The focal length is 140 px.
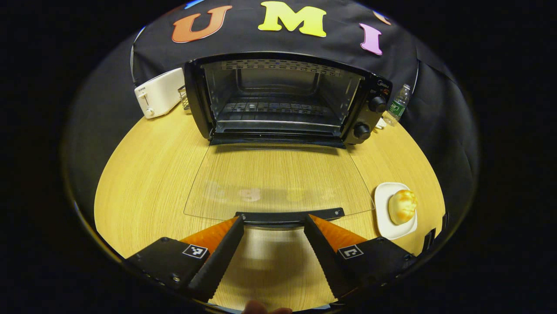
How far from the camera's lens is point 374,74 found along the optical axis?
13.3 cm

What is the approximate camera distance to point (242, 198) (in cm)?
19.1

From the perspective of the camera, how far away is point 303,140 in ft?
0.816

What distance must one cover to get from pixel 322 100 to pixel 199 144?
12.34 inches

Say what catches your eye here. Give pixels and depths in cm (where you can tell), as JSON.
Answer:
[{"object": "white toaster", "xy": [159, 92]}, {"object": "oven door", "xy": [278, 183], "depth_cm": 21.2}, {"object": "table", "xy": [143, 174]}]

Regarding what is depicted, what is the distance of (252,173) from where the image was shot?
0.724 ft

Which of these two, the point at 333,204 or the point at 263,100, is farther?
the point at 263,100

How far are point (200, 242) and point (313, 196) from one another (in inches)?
6.60

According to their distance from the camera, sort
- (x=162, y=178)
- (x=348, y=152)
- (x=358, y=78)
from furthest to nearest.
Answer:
(x=348, y=152) > (x=162, y=178) > (x=358, y=78)

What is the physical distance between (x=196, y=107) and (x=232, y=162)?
0.125m

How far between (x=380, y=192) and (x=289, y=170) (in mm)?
179

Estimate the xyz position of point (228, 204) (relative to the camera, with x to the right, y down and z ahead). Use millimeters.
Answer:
(-71, 73, 181)

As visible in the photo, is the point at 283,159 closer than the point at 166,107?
Yes

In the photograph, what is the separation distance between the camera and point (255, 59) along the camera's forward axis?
134mm

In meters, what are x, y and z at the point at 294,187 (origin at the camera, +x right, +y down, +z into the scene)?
(0.026, 0.047, 0.208)

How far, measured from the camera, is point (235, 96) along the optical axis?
322 millimetres

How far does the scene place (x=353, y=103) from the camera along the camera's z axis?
0.190 m

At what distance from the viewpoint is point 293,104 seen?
28.6 cm
